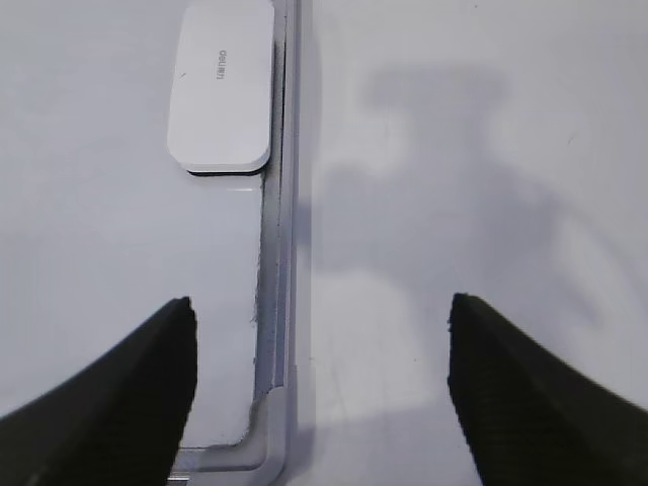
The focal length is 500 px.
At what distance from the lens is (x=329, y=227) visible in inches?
12.17

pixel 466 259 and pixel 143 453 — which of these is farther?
pixel 466 259

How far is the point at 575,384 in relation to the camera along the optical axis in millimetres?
81

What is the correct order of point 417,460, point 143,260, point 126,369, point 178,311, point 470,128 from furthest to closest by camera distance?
point 470,128
point 143,260
point 417,460
point 178,311
point 126,369

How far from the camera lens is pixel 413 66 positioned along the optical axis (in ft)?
1.181

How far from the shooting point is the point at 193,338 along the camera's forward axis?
0.117 meters

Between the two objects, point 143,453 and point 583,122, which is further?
point 583,122

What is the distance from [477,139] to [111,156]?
0.790 feet

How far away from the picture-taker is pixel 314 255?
0.301 m

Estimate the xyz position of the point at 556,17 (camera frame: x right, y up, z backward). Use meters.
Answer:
(0.173, 0.156, -0.377)

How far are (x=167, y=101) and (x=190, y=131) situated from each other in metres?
0.058

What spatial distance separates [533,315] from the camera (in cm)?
28.7

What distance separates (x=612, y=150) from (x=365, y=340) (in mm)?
208

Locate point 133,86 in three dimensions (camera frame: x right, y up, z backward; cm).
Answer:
(-13.4, 9.6, -34.7)

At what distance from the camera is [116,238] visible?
0.979ft

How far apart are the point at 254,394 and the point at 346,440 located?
0.178 feet

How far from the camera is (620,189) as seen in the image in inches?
12.54

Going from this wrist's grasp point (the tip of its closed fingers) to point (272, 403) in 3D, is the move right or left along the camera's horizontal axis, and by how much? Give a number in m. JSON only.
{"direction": "left", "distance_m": 0.026}

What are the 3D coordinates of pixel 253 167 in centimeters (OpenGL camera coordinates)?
(-4.4, 3.4, -29.9)

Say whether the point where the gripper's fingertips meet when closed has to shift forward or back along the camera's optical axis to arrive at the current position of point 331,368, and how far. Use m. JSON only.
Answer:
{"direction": "forward", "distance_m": 0.154}

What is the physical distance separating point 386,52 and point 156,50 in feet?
0.546

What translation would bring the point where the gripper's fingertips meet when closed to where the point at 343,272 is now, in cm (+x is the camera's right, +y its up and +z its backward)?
(1.2, -0.4, -17.6)

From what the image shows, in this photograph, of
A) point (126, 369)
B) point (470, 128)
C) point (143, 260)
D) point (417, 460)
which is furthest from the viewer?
point (470, 128)

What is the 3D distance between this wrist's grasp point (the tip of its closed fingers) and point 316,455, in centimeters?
16.6

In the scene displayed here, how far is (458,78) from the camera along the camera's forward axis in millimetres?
355
